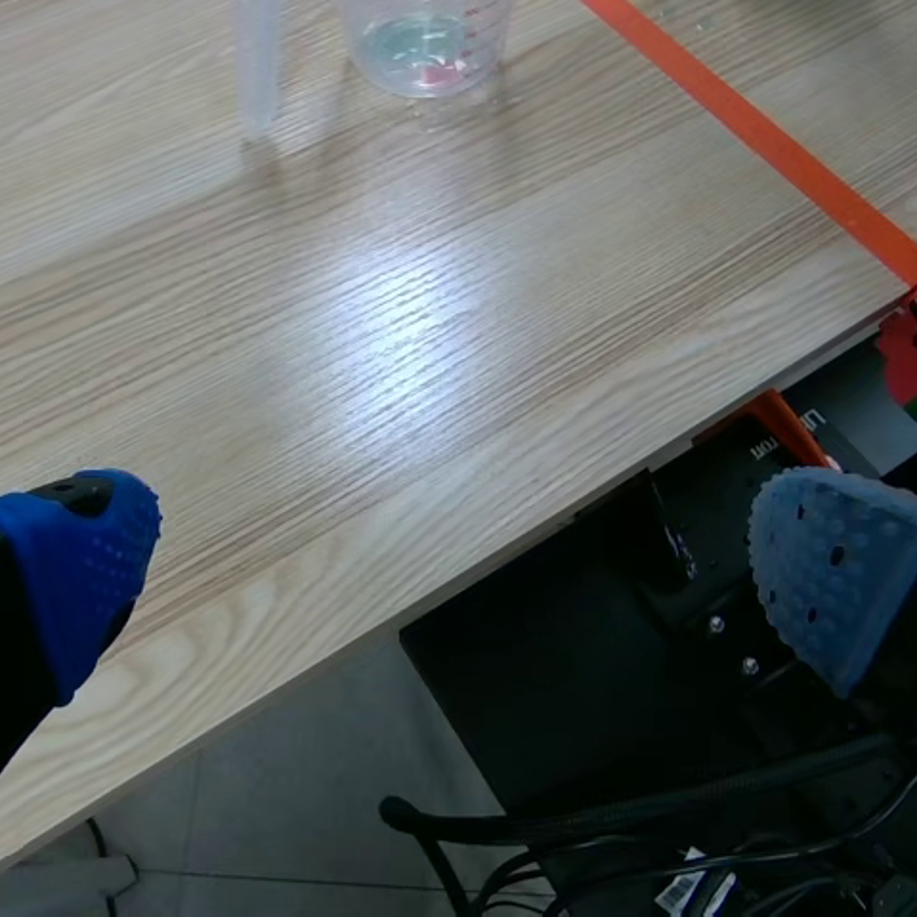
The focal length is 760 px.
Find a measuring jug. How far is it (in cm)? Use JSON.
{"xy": [425, 48], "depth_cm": 32.6}
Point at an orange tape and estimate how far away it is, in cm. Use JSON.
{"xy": [833, 195], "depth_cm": 32.3}
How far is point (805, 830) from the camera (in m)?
0.409
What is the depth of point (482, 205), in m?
0.322
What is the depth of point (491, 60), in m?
0.347
